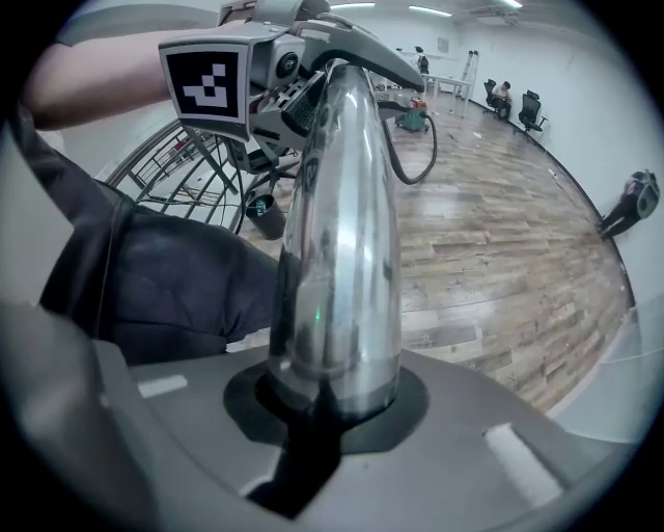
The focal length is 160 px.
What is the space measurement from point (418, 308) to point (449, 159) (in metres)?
1.630

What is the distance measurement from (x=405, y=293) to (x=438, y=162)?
1.426 meters

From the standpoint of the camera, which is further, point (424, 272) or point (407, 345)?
point (424, 272)

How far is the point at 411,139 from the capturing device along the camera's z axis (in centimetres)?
151.4

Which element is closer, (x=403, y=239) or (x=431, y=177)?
(x=403, y=239)

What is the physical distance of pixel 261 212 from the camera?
1.012 m

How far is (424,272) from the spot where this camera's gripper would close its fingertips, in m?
0.889

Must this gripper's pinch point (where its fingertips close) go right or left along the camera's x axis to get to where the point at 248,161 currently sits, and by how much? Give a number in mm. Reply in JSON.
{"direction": "left", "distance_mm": 574}

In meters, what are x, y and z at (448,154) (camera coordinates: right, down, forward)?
(1.299, -1.193, 1.308)

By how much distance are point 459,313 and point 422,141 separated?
1.933m

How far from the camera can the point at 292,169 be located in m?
1.526

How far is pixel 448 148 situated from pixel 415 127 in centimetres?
54.8

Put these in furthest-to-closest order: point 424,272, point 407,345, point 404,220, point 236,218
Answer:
point 236,218
point 404,220
point 424,272
point 407,345

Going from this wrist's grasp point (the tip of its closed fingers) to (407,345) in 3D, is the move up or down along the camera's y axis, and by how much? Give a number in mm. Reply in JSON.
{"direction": "down", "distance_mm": 355}

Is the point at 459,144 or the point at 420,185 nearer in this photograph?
the point at 420,185

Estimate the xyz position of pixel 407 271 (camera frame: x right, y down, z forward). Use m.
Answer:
(0.427, 0.057, 0.841)

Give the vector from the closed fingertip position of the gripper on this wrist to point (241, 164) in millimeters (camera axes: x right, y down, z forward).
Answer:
(-649, -755, 836)

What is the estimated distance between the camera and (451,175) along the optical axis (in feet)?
3.771

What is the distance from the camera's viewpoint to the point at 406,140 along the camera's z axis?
1511 millimetres

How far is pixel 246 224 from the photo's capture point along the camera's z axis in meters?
1.258

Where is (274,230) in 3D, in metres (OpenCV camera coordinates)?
(-0.405, -0.222, 1.062)

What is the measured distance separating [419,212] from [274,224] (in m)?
1.028

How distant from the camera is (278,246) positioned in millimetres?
1082

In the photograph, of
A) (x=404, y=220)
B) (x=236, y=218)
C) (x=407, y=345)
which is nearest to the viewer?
(x=407, y=345)

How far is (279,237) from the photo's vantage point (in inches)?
44.01

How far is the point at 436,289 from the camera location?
0.764 m

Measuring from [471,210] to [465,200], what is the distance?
11.6cm
